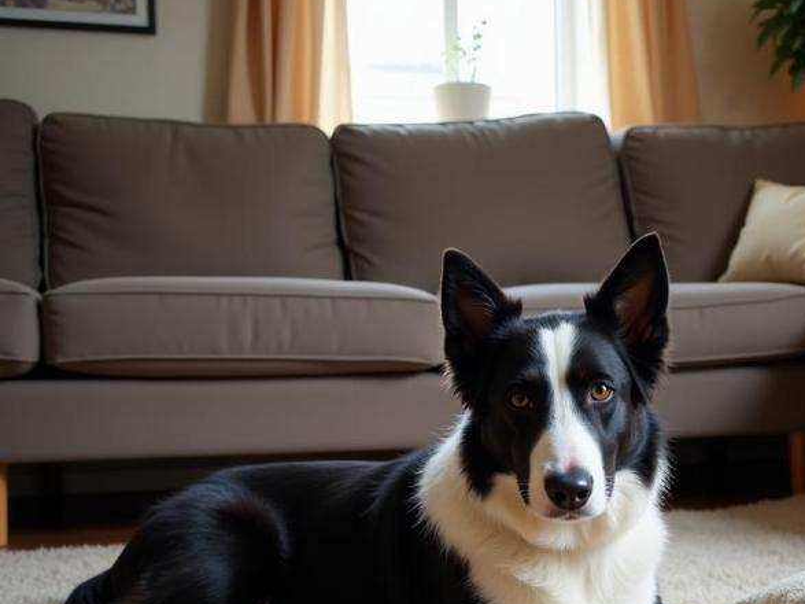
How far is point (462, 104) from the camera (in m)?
5.180
